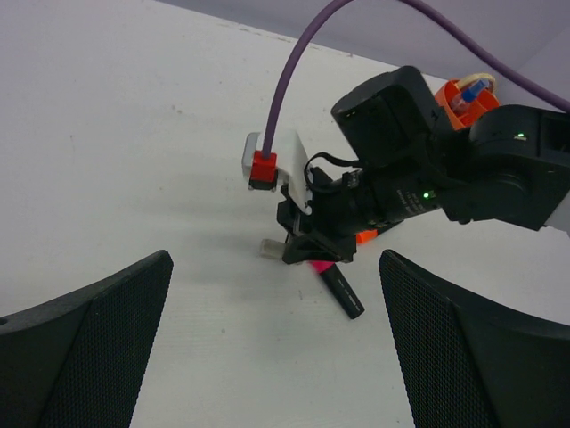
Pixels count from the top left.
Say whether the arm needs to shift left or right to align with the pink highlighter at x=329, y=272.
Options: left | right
right
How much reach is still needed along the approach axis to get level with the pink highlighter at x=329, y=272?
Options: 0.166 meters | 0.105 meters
0.166 meters
